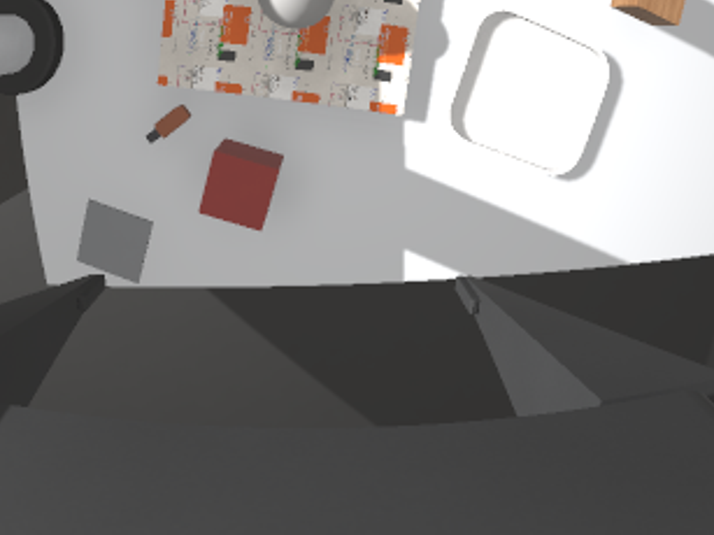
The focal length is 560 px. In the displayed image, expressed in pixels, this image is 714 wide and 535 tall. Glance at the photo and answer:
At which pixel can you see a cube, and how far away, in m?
(240, 184), 0.405 m

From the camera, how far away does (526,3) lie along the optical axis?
40.8 centimetres

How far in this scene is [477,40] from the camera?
1.365ft

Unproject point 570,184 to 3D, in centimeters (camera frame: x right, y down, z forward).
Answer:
(19.2, -6.8, 47.3)

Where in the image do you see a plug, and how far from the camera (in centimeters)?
(168, 124), 42.2 centimeters

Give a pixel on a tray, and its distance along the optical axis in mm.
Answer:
(526, 91), 435 mm

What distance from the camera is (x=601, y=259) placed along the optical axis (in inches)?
19.87

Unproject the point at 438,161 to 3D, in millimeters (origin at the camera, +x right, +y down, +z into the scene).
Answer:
(68, -87, 458)

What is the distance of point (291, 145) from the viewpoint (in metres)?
0.445

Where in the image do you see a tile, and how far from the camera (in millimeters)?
(115, 240), 468 millimeters

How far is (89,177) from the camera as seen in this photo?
1.463 feet

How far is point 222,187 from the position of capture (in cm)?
40.5

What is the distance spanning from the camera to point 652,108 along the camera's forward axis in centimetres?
44.9

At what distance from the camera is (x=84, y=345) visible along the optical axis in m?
1.239

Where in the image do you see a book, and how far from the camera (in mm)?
[277,59], 404 mm
